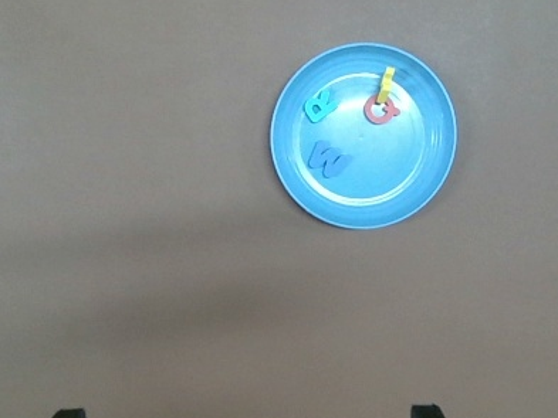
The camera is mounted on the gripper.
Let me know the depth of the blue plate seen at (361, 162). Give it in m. Maybe 0.606 meters.
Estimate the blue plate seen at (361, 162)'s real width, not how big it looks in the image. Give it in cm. Probably around 19.6 centimeters.
